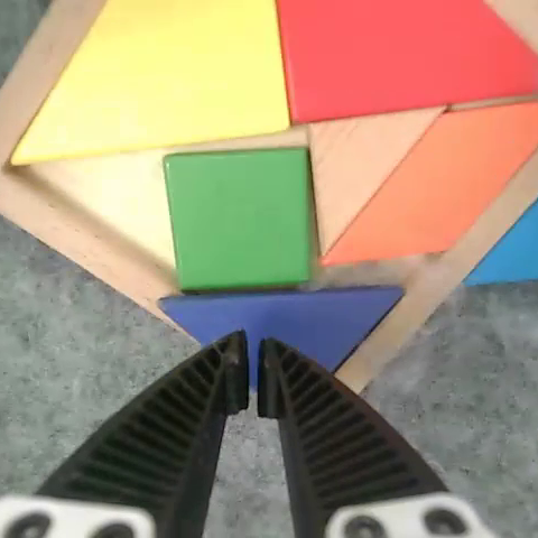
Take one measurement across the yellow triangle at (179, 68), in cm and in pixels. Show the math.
Actual size: about 5.3 cm
Edges: (55, 84), (280, 56)
Apparent size = sqrt((280 - 55)^2 + (84 - 56)^2) = 227 px
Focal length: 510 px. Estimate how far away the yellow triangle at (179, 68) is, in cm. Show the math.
Depth = focal length * actual size / apparent size = 510 * 5.3 / 227 = 11.9 cm
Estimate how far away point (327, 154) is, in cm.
12.8
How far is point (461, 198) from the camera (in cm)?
13.2
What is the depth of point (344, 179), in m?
0.13
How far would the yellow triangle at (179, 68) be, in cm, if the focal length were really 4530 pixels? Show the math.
Depth = focal length * actual size / apparent size = 4530 * 5.3 / 227 = 105.8 cm
